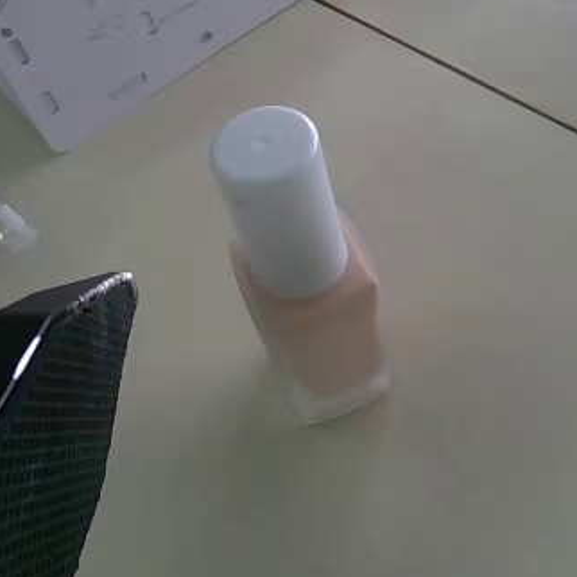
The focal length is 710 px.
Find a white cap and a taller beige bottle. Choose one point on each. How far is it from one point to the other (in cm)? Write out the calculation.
White cap: pixel (269, 171), depth ≈ 14.5 cm
Taller beige bottle: pixel (301, 266), depth ≈ 16.5 cm
Offset across the image ≈ 2.1 cm
Depth offset = 16.5 − 14.5 = 2.0 cm
Straight-line distance = √(offset across the image² + depth offset²) = √(2.1² + 2.0²) = 2.9 cm
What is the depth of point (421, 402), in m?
0.221
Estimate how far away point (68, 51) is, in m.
0.287
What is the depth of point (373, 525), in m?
0.201
